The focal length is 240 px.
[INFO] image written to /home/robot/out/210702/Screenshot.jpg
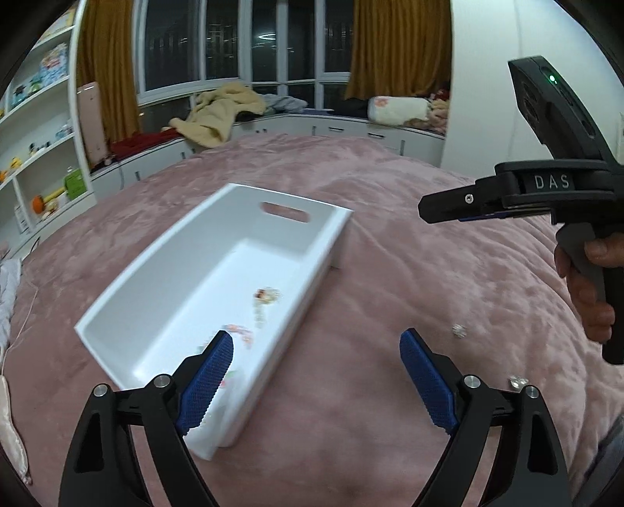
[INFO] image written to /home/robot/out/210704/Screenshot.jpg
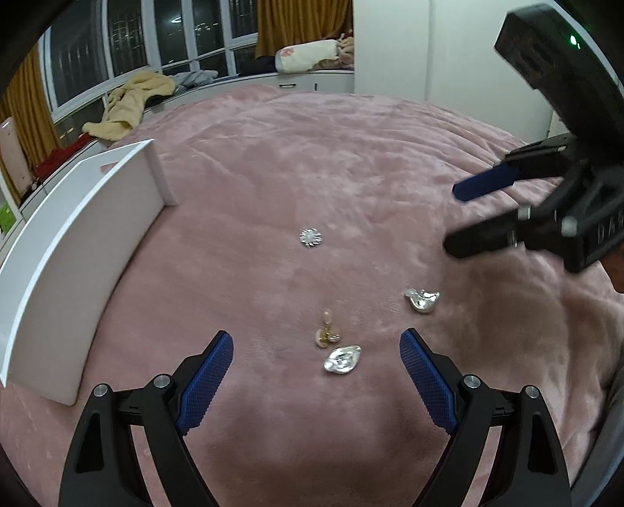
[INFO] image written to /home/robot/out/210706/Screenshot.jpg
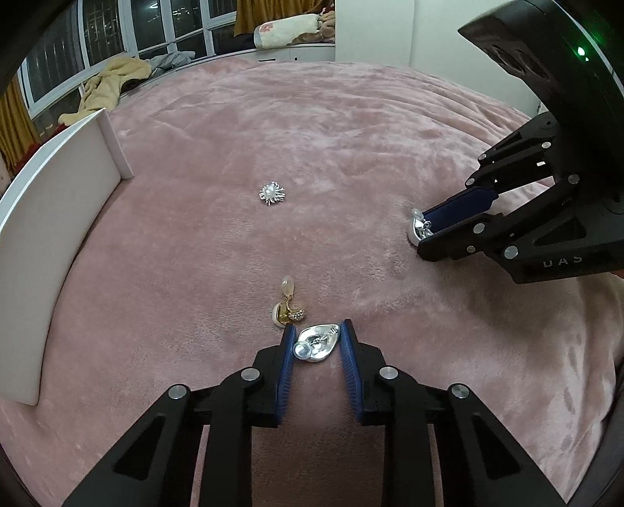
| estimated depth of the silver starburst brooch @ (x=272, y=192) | 181 millimetres |
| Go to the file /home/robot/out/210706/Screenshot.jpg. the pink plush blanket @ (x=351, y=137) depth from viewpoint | 230 millimetres |
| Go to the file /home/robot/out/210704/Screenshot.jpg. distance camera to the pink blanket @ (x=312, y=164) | 315 millimetres |
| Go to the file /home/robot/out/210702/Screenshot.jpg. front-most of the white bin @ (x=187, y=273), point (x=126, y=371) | point (x=126, y=371) |
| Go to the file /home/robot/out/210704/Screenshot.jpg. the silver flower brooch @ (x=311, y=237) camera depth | 229 millimetres |
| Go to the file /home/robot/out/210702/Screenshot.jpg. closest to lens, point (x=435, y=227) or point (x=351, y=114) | point (x=435, y=227) |
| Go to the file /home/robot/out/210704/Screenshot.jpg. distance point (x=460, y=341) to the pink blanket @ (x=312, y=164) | 284 millimetres |
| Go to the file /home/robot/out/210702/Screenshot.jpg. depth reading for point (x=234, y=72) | 1778 millimetres |
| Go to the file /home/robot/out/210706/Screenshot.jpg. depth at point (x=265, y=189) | 183 millimetres |
